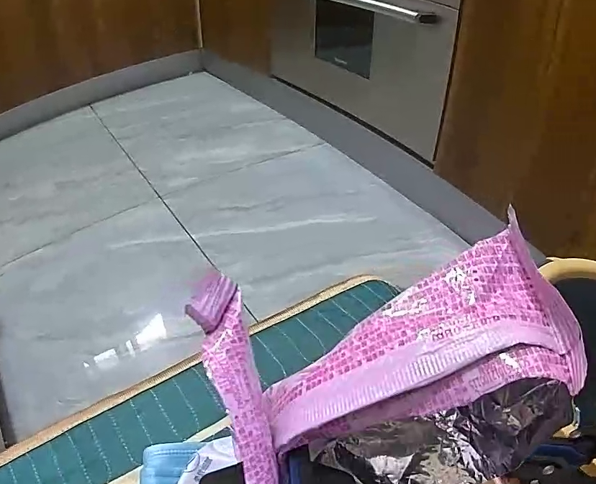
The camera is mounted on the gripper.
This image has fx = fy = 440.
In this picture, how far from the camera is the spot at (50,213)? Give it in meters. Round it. Roughly 0.90 meters
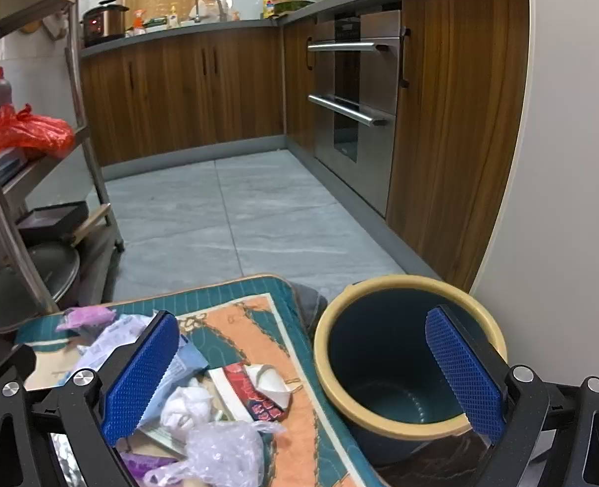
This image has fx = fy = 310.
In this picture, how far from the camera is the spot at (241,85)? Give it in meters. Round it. Roughly 1.49 meters
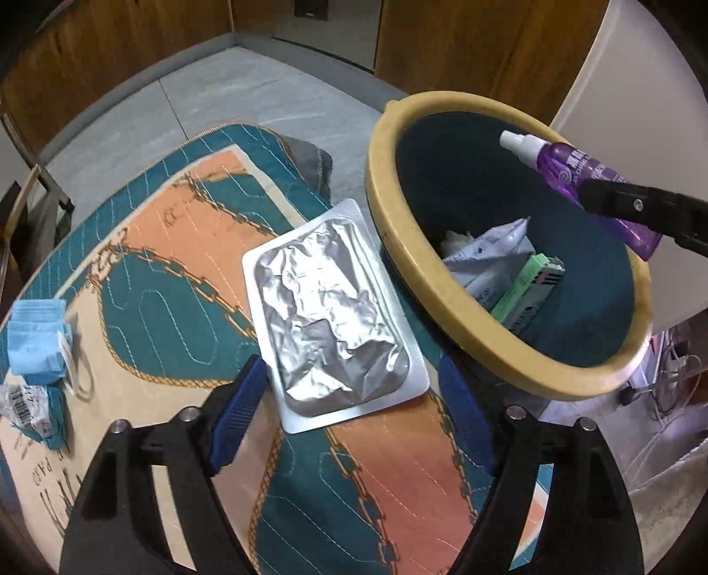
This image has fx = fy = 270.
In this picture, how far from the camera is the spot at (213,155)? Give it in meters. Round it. Roughly 0.16 meters
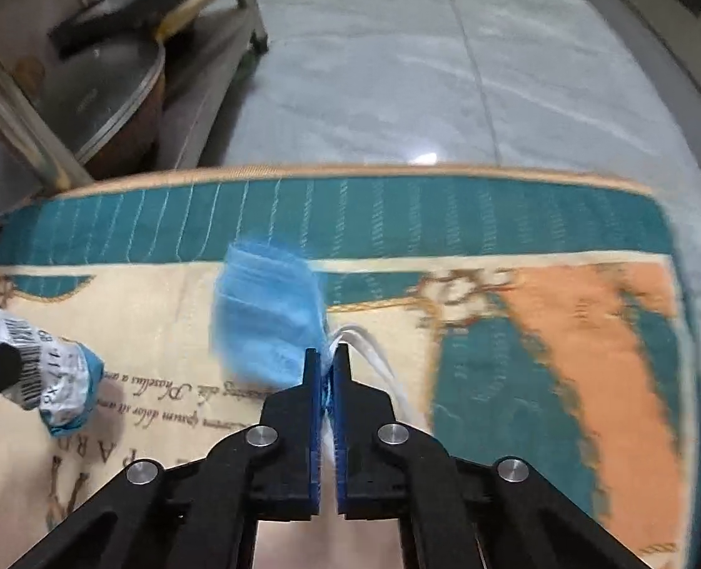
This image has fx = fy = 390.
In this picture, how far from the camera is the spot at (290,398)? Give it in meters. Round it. Roughly 0.09 meters
